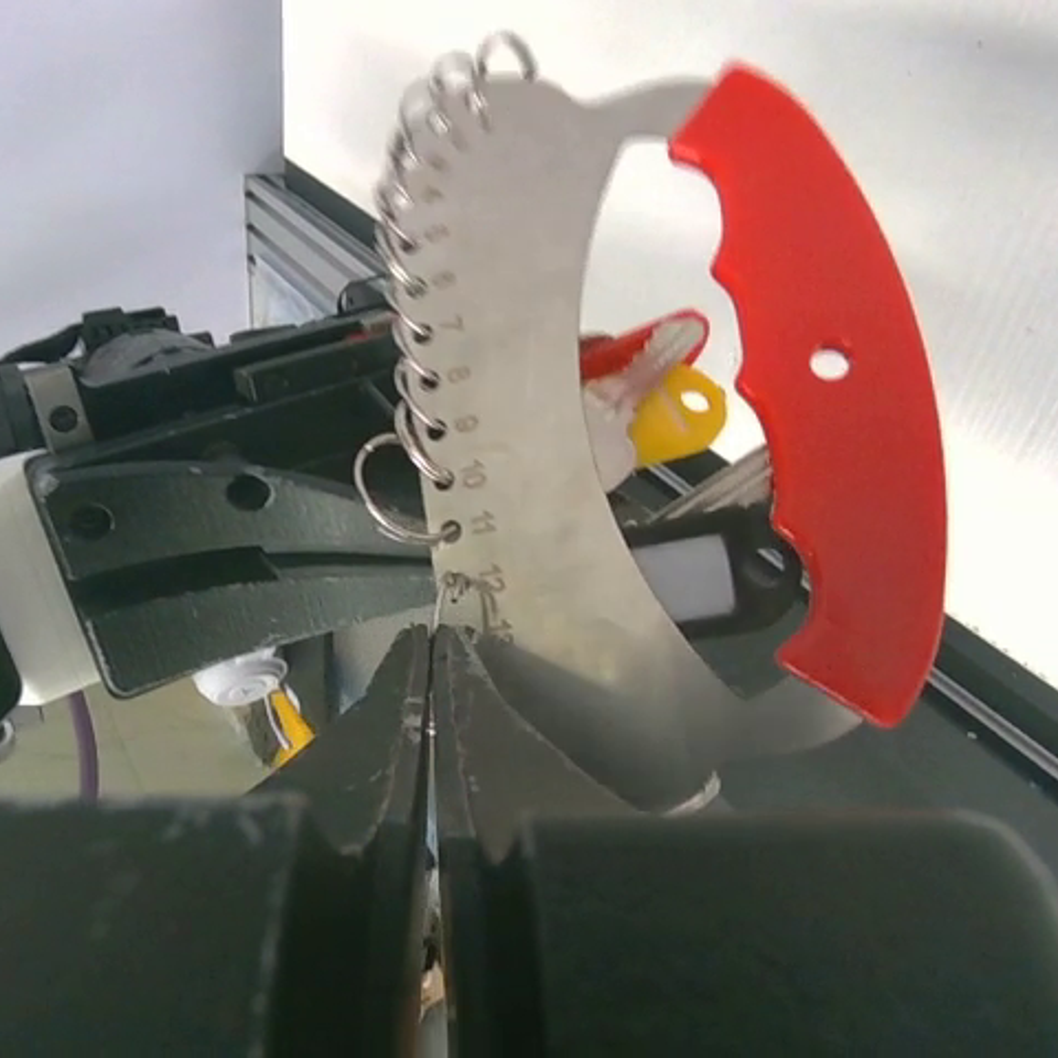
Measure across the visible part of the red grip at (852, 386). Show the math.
Physical span ≈ 3.1 cm
Edges: (754, 408), (929, 370)
Span in pixels = √((929 - 754)² + (408 - 370)²) = 179 px
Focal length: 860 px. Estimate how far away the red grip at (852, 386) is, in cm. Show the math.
Depth = focal length × physical span / span in pixels = 860 × 3.1 / 179 = 14.9 cm
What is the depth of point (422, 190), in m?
0.148
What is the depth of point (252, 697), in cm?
96.5
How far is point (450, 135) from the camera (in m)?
0.147
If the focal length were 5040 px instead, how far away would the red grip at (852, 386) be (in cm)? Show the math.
Depth = focal length × physical span / span in pixels = 5040 × 3.1 / 179 = 87.3 cm
